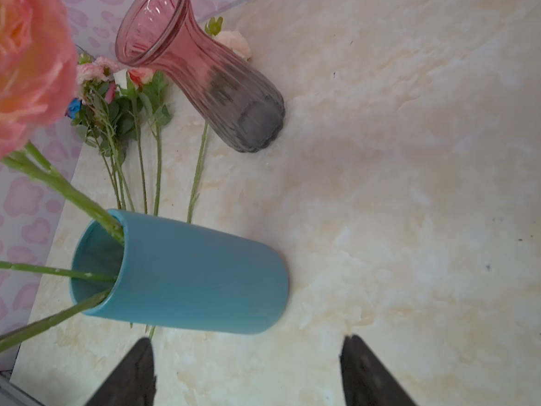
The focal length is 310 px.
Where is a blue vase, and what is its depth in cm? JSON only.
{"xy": [197, 278], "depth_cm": 24.8}
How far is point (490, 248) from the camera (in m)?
0.272
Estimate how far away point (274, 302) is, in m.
0.332
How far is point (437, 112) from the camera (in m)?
0.333
